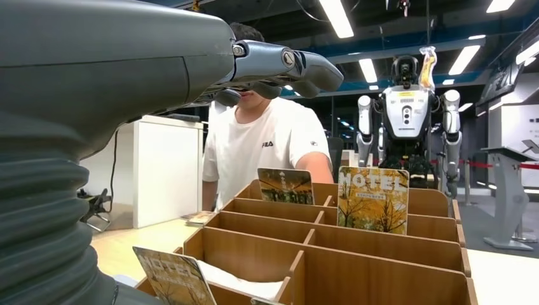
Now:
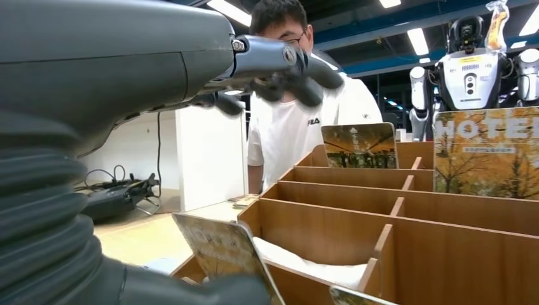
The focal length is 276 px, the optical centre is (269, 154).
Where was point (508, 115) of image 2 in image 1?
[381, 174]
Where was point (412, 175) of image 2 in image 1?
[323, 211]
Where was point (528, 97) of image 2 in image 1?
[450, 130]
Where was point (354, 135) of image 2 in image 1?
[283, 177]
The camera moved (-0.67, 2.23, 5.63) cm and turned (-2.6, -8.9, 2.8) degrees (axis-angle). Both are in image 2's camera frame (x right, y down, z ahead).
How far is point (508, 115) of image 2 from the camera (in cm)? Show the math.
In image 1: (381, 174)
Lens distortion: small
Corrected for the turn = (381, 174) rotated by (2.6, 8.9, -2.8) degrees = (435, 156)
Disparity in x = 435 - 508 = -73 px
Pixels from centre = 435 - 269 = 166 px
Depth = (focal length * move right - pixels from centre * move ahead) / disparity = (276 * (-0.67) - 166 * 5.63) / (-73) = (-184.92 - 934.58) / (-73) = -1119.5 / (-73) = 15.3 cm
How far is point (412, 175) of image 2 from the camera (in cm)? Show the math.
In image 1: (323, 211)
Lens distortion: small
Corrected for the turn = (323, 211) rotated by (2.6, 8.9, -2.8) degrees = (371, 196)
Disparity in x = 371 - 412 = -41 px
Pixels from centre = 371 - 269 = 102 px
Depth = (focal length * move right - pixels from centre * move ahead) / disparity = (276 * (-0.67) - 102 * 5.63) / (-41) = (-184.92 - 574.26) / (-41) = -759.18 / (-41) = 18.5 cm
